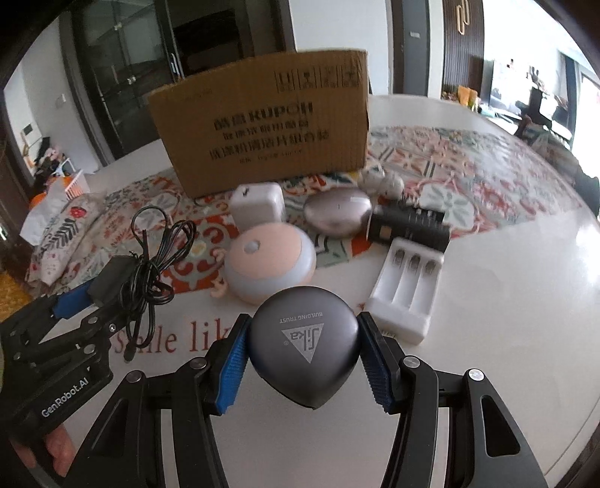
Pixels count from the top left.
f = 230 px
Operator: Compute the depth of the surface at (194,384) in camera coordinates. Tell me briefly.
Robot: Approximately 6.3cm.
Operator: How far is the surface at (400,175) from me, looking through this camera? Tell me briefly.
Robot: Around 26.3cm.
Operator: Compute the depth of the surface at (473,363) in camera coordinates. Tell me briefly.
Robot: 12.2cm, roughly.
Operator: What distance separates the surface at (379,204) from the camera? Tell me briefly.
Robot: Around 23.1cm.
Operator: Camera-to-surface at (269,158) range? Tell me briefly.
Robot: The depth is 24.5cm.
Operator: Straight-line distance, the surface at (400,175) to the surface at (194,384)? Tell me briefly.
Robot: I get 29.6cm.
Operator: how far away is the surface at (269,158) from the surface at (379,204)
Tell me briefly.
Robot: Around 13.3cm.
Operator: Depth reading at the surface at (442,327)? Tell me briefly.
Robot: Looks like 14.4cm.
